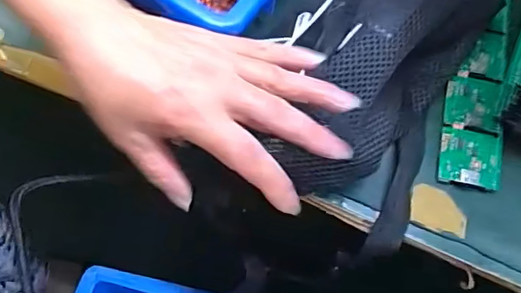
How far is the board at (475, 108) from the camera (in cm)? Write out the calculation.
Edges: (444, 104), (500, 104)
Real size ≈ 4.4 cm
Size in the image = 500 - 444 = 56 px
Focal length ≈ 520 px
Distance from the camera = focal length × real size / size in the image = 520 × 4.4 / 56 = 40.9 cm
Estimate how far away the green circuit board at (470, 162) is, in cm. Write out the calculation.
Edges: (438, 153), (501, 164)
Real size ≈ 4.9 cm
Size in the image = √((501 - 438)² + (164 - 153)²) = 64 px
Distance from the camera = focal length × real size / size in the image = 520 × 4.9 / 64 = 39.8 cm
